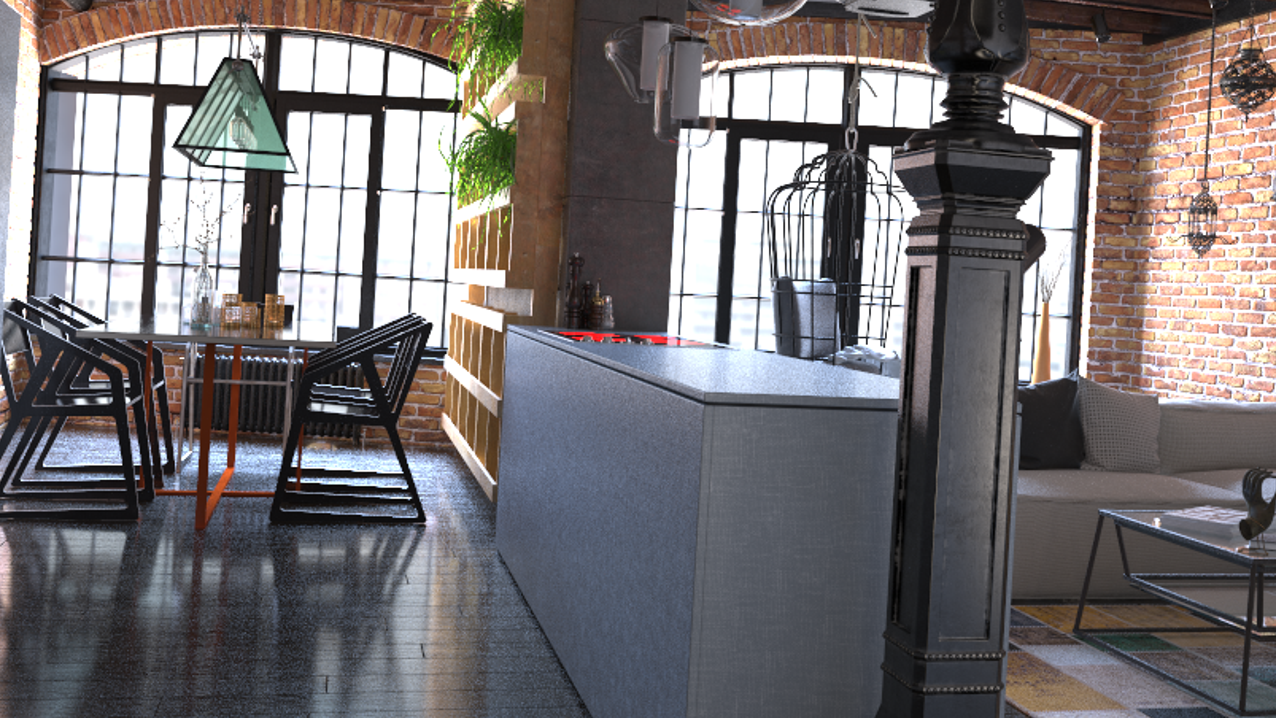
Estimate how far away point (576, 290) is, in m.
5.176
